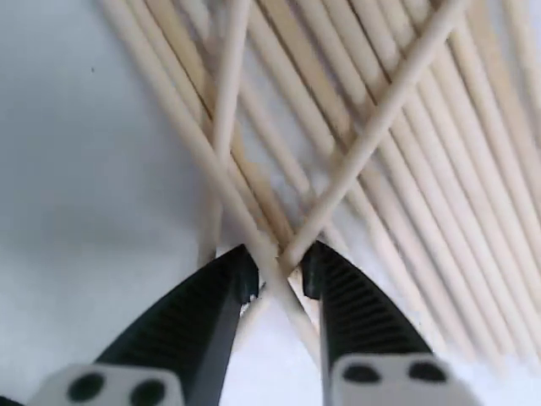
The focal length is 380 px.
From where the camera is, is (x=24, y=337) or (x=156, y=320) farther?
(x=24, y=337)

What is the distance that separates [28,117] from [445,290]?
0.152 m

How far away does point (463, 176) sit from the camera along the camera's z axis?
5.10 inches

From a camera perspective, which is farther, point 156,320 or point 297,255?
point 297,255

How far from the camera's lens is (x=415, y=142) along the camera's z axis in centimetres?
12.4

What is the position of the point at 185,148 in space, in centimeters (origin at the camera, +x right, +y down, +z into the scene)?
(-2.4, -1.5, 11.6)

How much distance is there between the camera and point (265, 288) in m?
0.134

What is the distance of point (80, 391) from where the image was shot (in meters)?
0.071

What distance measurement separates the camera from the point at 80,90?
0.358 feet

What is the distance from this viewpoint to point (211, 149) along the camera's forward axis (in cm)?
11.6

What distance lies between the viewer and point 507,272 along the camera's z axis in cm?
14.4

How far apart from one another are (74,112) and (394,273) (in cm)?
11.8

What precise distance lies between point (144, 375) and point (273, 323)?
0.246ft

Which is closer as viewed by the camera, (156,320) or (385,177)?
(156,320)

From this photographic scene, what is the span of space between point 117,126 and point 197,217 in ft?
0.121

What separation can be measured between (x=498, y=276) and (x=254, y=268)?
0.093 metres

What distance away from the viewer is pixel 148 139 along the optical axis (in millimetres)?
115

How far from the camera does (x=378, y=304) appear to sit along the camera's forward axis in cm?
9.7

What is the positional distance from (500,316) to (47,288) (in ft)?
0.549

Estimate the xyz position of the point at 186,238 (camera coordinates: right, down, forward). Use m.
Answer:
(-0.026, 0.014, 0.127)

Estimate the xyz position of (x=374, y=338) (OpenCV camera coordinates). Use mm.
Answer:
(24, 32, 86)
